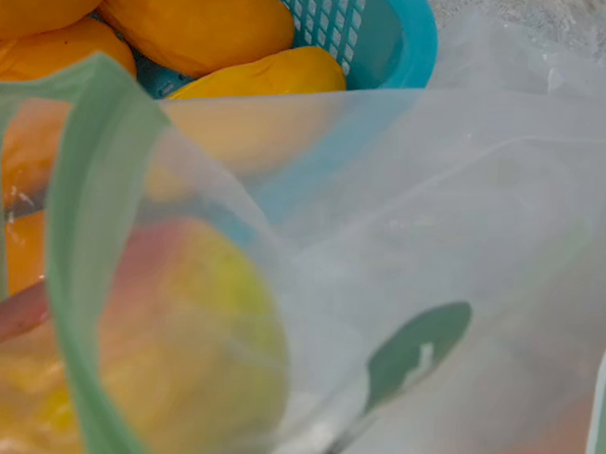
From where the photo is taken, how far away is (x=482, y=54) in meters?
0.32

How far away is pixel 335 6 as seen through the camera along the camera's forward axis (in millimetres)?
266

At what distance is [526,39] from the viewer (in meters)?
0.31

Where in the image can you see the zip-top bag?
(449, 216)

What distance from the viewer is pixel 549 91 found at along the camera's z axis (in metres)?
0.31

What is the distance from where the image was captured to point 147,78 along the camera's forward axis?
32.5 centimetres

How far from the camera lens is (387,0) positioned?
0.721 feet

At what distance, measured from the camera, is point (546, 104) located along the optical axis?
0.30 m
